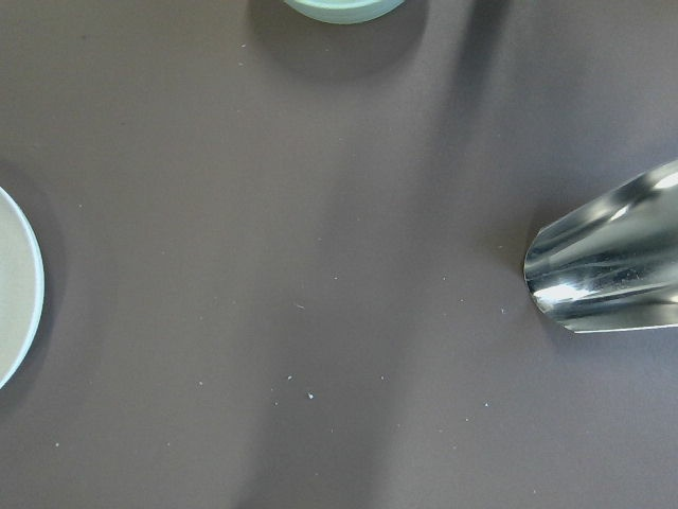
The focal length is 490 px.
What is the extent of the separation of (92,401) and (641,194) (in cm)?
39.6

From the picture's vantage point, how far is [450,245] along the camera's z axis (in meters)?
0.335

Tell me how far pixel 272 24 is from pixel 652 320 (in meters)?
0.327

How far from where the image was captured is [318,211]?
0.349 m

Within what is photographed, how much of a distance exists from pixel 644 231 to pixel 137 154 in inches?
13.87

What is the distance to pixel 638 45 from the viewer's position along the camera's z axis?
1.086 ft

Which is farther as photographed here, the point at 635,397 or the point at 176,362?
the point at 176,362

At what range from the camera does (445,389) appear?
32.7 centimetres

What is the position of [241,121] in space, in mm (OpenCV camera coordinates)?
(-74, -97, 363)

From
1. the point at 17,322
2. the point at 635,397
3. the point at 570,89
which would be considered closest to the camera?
the point at 635,397

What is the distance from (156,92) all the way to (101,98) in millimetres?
45

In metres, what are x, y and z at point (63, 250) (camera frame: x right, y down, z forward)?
(-0.211, -0.002, 0.373)

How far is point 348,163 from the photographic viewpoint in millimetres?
350

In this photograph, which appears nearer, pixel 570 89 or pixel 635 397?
pixel 635 397

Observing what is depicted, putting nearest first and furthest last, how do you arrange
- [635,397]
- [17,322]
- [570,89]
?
[635,397], [570,89], [17,322]

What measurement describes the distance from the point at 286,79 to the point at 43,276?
23.7cm

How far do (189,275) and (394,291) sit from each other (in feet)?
0.490

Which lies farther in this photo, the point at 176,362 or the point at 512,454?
the point at 176,362

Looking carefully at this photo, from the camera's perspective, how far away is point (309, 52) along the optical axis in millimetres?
361

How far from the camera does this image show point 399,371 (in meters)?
0.332

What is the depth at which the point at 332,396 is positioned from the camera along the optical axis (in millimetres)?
336

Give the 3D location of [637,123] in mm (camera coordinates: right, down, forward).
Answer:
(198, -86, 327)

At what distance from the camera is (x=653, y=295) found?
11.66 inches
